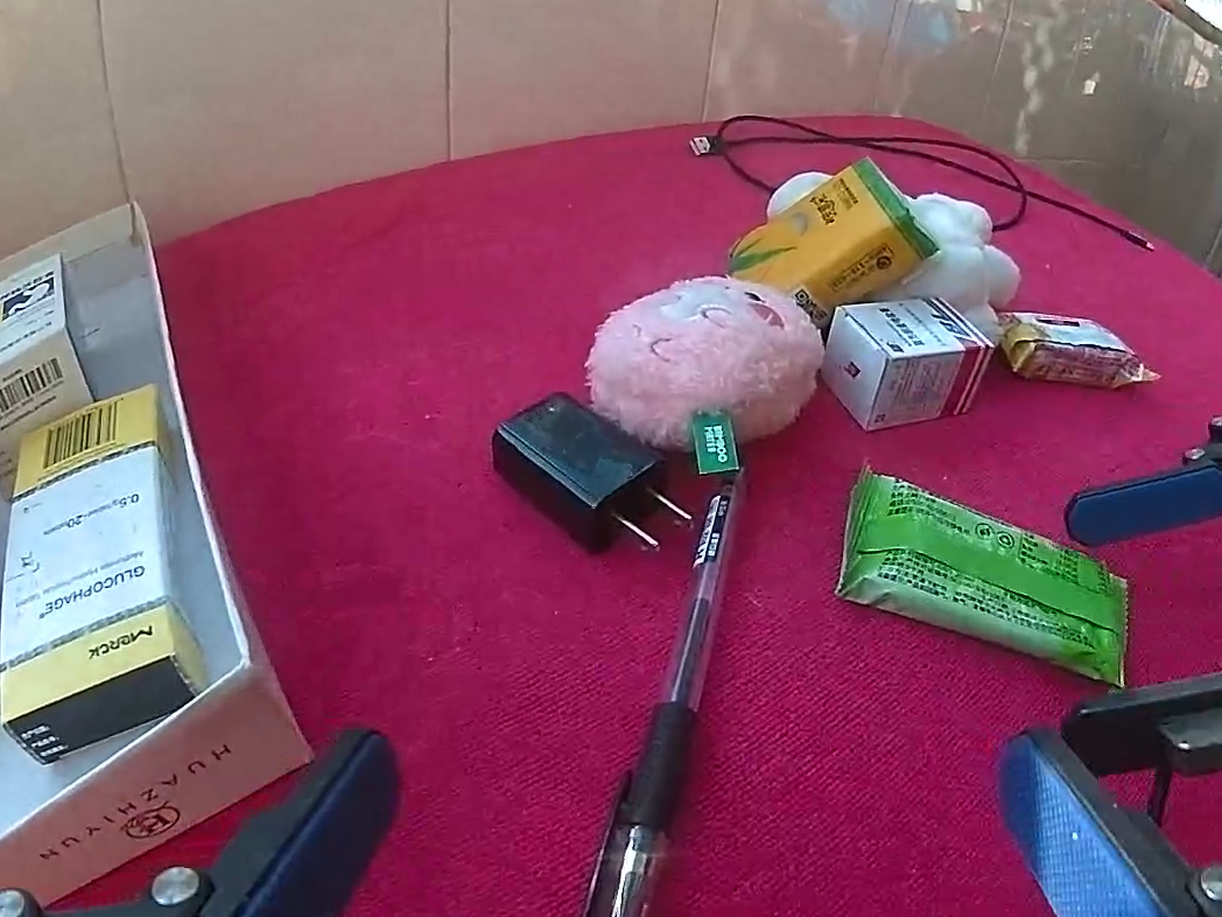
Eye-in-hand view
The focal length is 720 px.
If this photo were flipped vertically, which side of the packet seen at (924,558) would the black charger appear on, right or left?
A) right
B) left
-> B)
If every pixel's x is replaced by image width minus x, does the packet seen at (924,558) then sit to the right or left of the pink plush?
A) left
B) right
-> A)
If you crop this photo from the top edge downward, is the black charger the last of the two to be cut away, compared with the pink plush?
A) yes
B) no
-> A)
